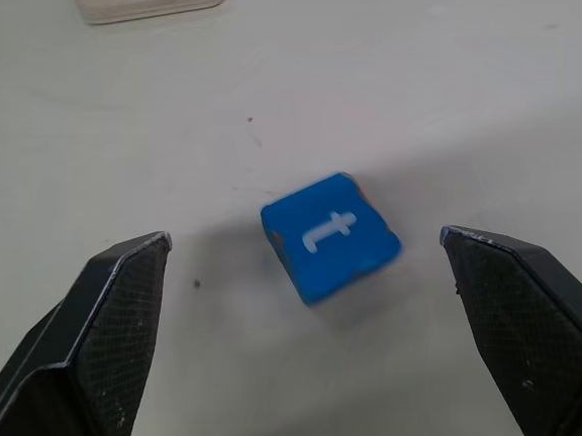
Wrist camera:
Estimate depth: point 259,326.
111 millimetres
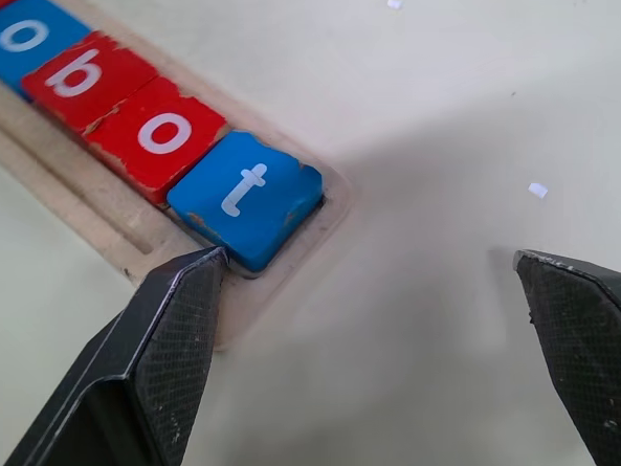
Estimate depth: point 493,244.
116 millimetres
